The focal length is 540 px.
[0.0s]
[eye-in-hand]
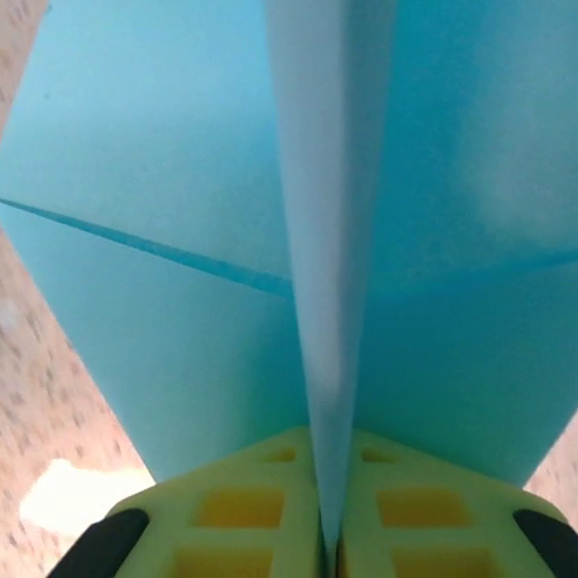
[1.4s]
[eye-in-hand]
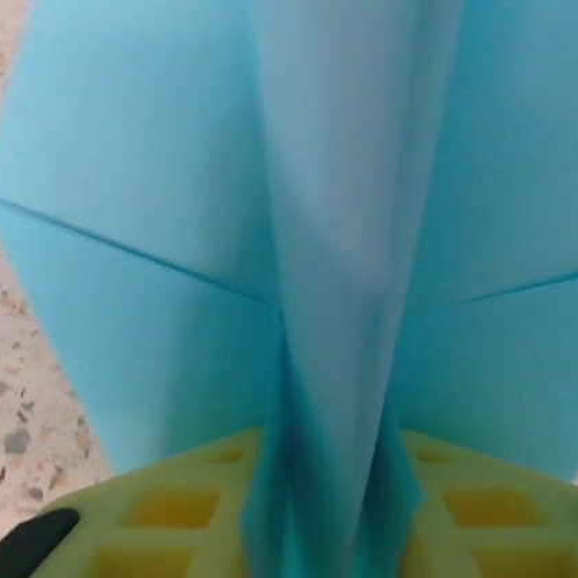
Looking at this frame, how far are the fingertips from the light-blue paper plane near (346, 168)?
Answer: Around 4.9 cm.
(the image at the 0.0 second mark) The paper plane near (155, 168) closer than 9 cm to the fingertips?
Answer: Yep.
